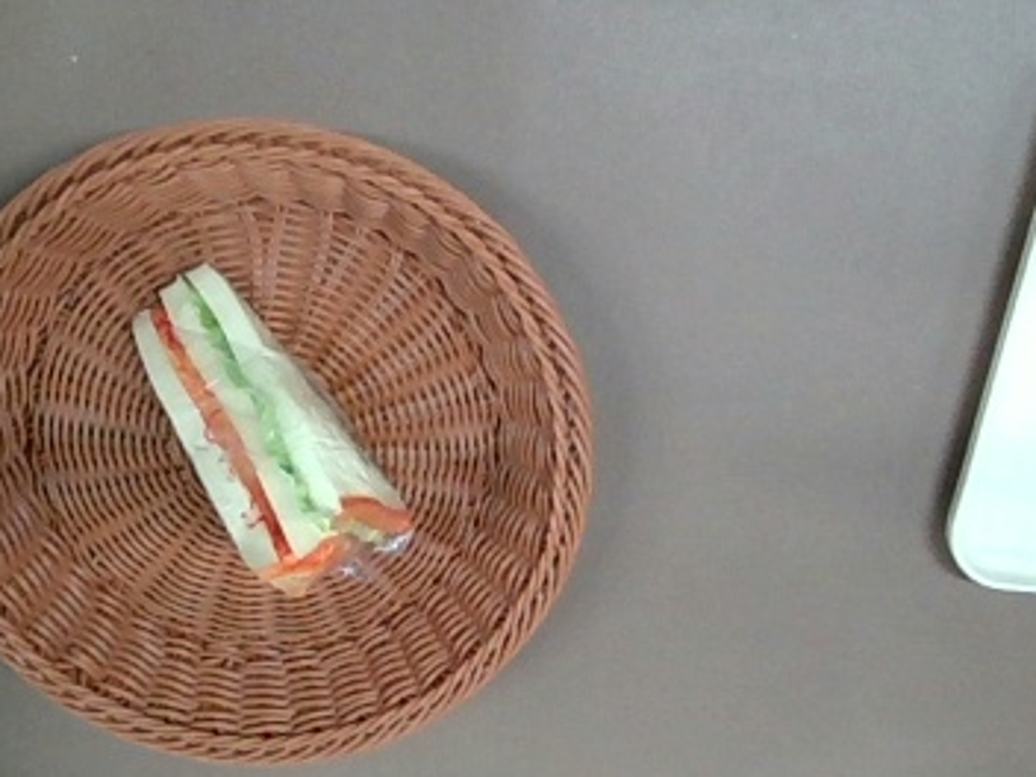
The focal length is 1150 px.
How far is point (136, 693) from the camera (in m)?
0.531
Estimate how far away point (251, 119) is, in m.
0.503
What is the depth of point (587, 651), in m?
0.582
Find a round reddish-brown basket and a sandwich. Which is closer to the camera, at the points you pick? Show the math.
Round reddish-brown basket: pixel (63, 569), depth ≈ 53.6 cm
Sandwich: pixel (266, 428), depth ≈ 44.3 cm
Comparison: 44.3 < 53.6
Closer: sandwich
